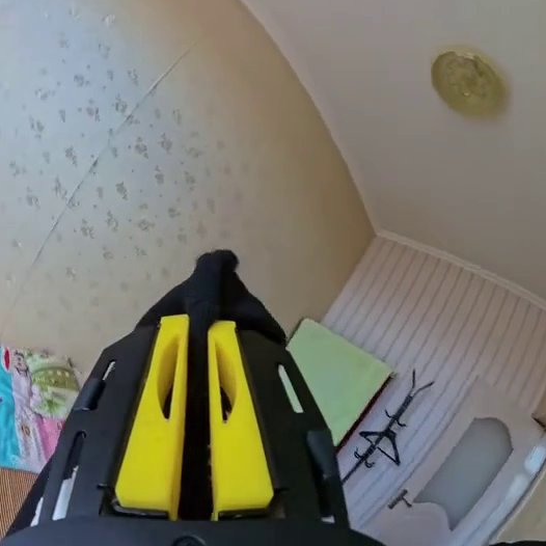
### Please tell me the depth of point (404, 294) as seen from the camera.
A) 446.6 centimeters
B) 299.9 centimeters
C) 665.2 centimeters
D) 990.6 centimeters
B

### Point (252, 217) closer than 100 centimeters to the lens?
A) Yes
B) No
B

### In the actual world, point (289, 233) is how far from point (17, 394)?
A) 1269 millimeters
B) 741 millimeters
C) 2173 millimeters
C

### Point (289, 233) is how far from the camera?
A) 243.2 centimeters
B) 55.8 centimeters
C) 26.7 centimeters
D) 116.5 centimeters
A

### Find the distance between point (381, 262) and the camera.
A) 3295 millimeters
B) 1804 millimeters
A

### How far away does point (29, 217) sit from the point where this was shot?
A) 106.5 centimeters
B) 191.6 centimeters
A

